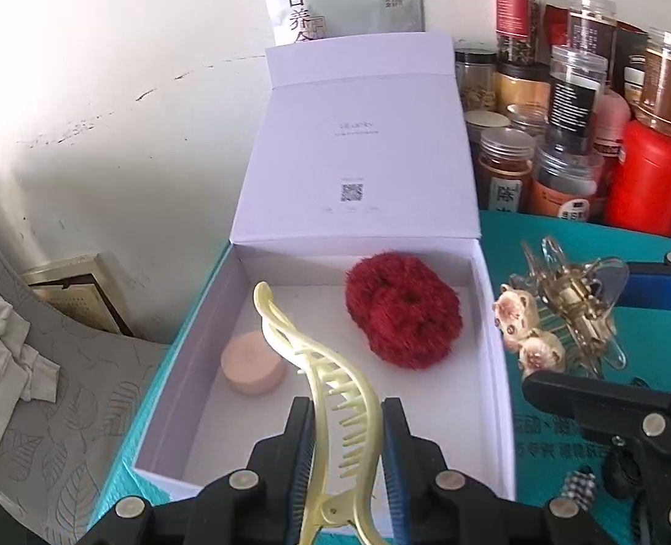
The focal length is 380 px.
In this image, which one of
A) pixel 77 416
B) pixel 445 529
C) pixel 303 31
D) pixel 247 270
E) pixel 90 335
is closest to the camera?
pixel 445 529

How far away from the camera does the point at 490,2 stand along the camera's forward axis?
383mm

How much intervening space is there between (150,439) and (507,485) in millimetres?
228

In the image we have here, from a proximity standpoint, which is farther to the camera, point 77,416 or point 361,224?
point 77,416

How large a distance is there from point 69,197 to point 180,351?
0.576 meters

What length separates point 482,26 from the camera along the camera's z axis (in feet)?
1.349

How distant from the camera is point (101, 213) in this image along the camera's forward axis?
644 mm

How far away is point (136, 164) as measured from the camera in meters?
0.579

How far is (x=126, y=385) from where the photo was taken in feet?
2.288

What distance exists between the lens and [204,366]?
11.65 inches

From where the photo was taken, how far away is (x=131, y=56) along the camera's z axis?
45.0cm

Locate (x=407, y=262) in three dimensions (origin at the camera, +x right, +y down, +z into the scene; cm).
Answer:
(5.9, -0.8, 31.0)

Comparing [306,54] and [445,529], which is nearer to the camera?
[445,529]

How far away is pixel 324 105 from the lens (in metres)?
0.410

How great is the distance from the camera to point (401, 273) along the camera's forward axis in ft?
0.995

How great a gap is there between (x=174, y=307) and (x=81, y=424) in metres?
0.340

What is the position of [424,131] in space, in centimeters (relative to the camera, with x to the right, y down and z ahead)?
(9.0, -14.6, 36.7)

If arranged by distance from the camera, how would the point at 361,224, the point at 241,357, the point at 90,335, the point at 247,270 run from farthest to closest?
the point at 90,335, the point at 247,270, the point at 361,224, the point at 241,357

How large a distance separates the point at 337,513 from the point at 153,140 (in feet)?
2.021

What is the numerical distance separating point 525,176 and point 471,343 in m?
0.193

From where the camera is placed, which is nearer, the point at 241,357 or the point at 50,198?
the point at 241,357

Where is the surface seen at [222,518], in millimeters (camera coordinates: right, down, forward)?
(-23, 47, 61)

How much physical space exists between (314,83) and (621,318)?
430mm
